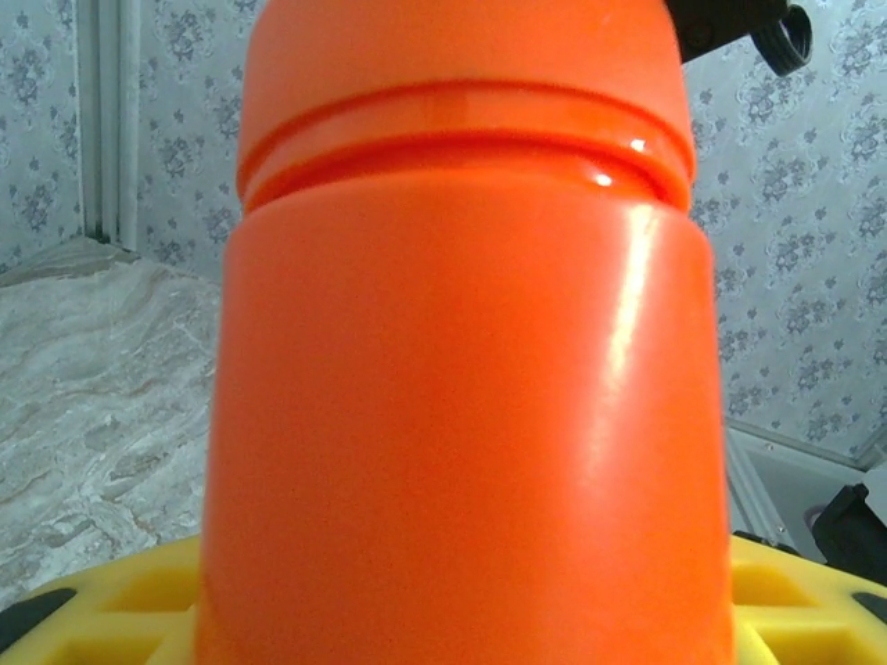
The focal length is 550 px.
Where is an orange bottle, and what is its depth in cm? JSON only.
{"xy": [466, 463], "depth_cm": 4.6}
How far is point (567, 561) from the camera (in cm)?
4.6
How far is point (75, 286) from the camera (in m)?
0.526
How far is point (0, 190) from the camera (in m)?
0.506
